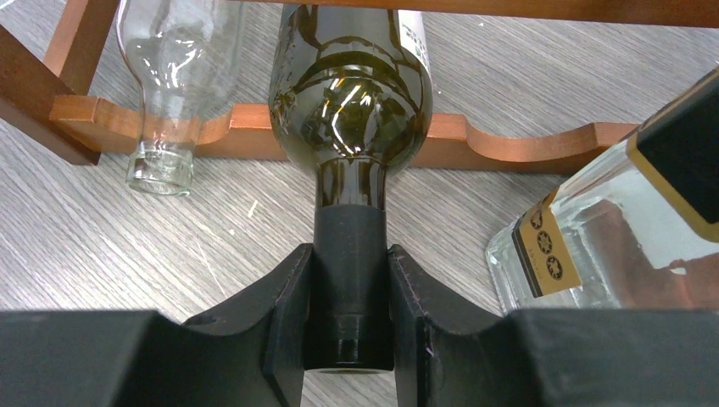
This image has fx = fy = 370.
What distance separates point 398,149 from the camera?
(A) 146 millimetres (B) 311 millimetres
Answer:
(A) 146 millimetres
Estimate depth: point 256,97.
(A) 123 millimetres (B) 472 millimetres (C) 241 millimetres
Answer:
(C) 241 millimetres
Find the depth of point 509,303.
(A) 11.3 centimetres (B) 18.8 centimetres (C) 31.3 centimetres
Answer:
(B) 18.8 centimetres
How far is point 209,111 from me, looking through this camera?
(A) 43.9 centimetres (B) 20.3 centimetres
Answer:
(B) 20.3 centimetres
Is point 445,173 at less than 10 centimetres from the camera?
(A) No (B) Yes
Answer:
(A) No
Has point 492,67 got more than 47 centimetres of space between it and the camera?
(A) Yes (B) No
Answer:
(B) No
